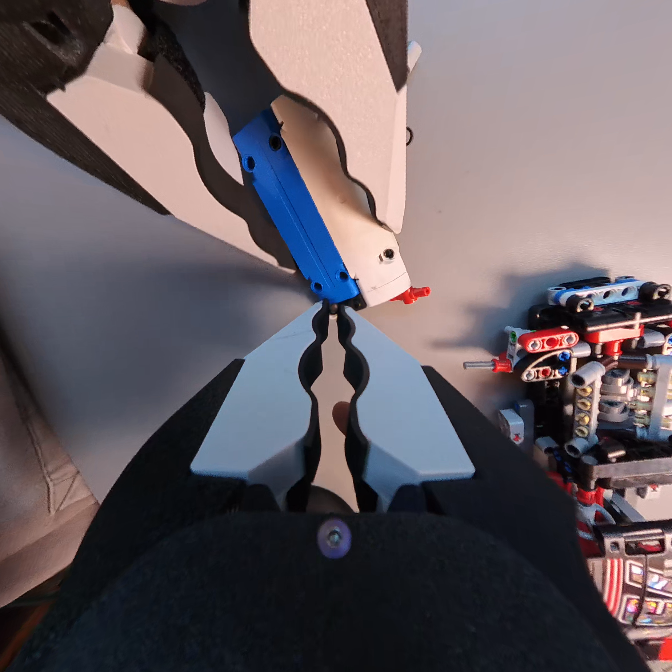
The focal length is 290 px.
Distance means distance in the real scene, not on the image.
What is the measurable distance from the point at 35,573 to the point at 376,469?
0.32 meters

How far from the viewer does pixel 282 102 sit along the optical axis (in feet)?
0.38

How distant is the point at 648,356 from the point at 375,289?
129 mm

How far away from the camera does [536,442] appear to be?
175mm

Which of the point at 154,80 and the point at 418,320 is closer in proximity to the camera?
the point at 154,80

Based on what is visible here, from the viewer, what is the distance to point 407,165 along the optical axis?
0.14 meters

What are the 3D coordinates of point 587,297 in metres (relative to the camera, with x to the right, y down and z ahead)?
(0.122, -0.019, 0.141)

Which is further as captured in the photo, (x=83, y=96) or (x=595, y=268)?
(x=595, y=268)

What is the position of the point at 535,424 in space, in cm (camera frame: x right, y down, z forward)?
(12.0, 5.3, 17.7)

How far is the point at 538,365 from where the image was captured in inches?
5.70

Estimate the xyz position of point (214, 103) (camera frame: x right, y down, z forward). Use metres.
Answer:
(-0.051, -0.098, 0.123)

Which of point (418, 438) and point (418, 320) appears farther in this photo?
point (418, 320)

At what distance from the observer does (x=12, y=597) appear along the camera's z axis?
22.7 cm

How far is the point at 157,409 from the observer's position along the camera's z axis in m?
0.20

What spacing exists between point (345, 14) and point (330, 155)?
0.06 metres

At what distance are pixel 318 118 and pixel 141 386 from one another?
0.611 feet

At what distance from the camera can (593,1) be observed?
0.386 feet

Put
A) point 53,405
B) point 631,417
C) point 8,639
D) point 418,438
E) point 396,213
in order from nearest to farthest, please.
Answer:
point 418,438, point 396,213, point 631,417, point 53,405, point 8,639

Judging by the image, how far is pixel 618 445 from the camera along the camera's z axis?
0.13 metres

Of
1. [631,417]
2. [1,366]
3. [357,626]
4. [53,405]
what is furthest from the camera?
[53,405]

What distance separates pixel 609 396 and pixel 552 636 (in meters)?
0.15

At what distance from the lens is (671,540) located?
0.418 ft
